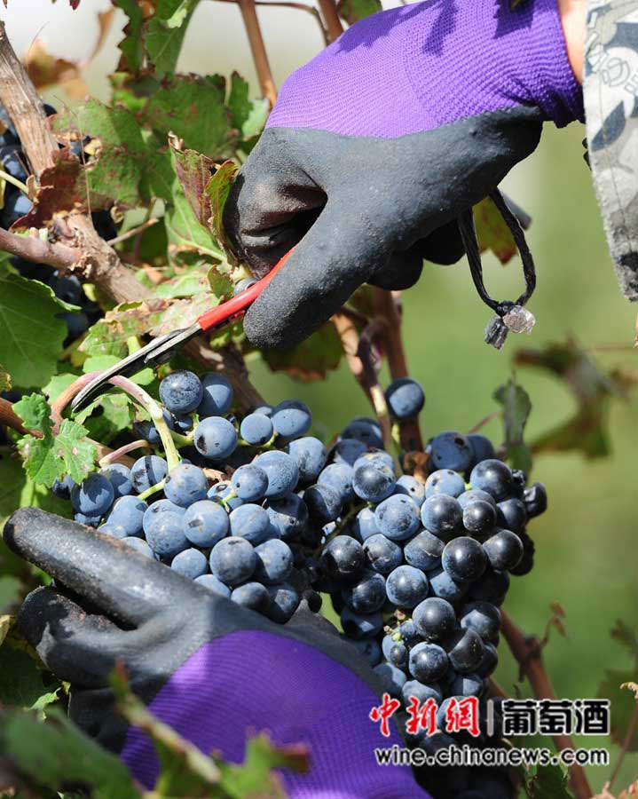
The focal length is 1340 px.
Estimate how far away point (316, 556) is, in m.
0.450
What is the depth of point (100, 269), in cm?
46.9
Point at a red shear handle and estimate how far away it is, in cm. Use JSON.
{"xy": [238, 301], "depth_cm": 44.8}
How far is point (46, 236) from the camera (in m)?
0.464
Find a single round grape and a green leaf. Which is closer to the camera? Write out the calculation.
Single round grape: at (279, 472), depth ~ 42.7 cm
Green leaf: at (515, 423), depth ~ 54.2 cm
Comparison: 42.7 < 54.2
Closer: single round grape
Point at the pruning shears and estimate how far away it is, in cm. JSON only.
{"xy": [176, 339], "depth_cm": 44.4}
